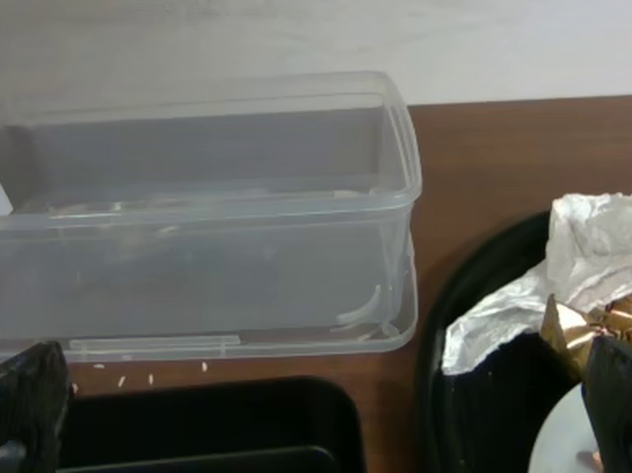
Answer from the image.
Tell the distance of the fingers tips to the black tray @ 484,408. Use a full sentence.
From the fingertips, the distance to the black tray @ 484,408 comes to 206 millimeters.
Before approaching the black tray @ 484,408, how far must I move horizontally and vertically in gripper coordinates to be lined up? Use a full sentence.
The in-plane displacement from the gripper axis to the black tray @ 484,408 amounts to 78 millimeters right and 149 millimeters down.
